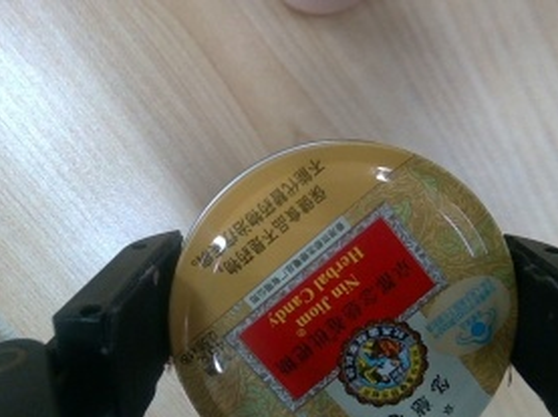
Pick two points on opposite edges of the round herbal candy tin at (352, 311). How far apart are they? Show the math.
Real span ≈ 6.8 cm
Endpoints: (170, 311), (514, 311)
Apparent span = 514 - 170 = 344 px
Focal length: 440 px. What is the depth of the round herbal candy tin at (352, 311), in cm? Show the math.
Depth = focal length × real span / apparent span = 440 × 6.8 / 344 = 8.7 cm
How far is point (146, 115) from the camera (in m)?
0.15
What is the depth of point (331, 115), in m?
0.16
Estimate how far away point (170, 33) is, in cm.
15.2
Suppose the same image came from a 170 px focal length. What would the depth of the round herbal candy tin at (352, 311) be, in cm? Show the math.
Depth = focal length × real span / apparent span = 170 × 6.8 / 344 = 3.4 cm
